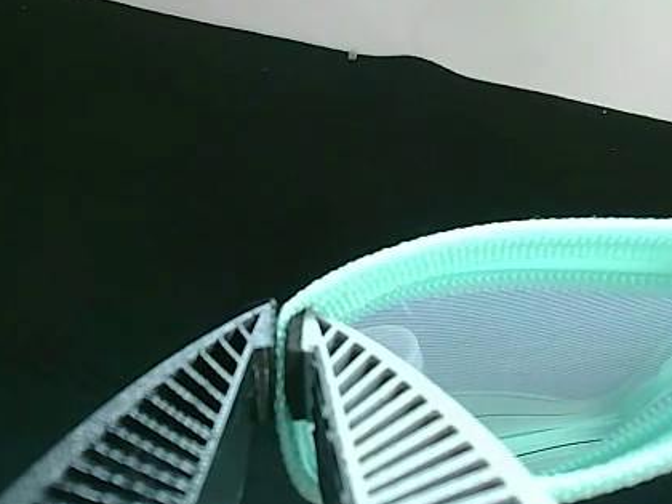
Tell me how far into the scene point (479, 461) sits, measured from the camera. (Unit: inches) Number only. -> 3.8
Would the pouch at (575, 317) be farther from the viewpoint than point (224, 186)? -> No.
What is the depth value of point (495, 292), in inches? Number only. -> 6.9
What's the depth of point (664, 325) in this frame, in inches? Number only. -> 7.1
